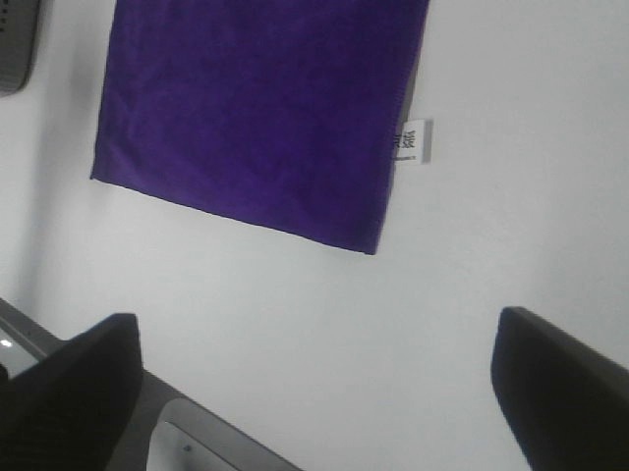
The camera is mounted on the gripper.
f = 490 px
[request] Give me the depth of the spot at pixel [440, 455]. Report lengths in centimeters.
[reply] 25.2 cm
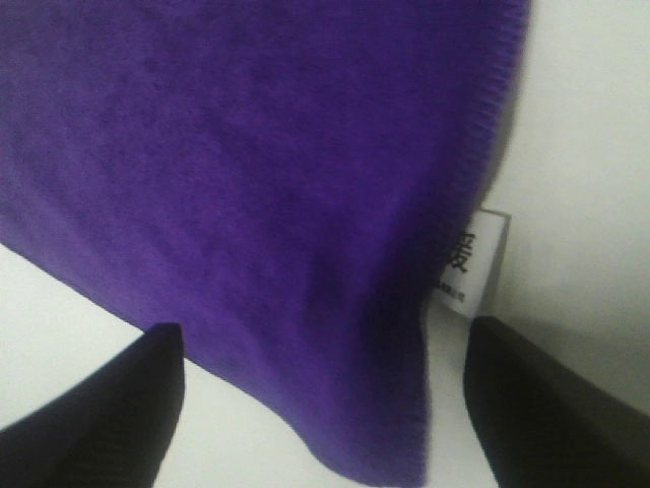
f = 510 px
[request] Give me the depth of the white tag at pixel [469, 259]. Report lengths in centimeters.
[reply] 11.1 cm
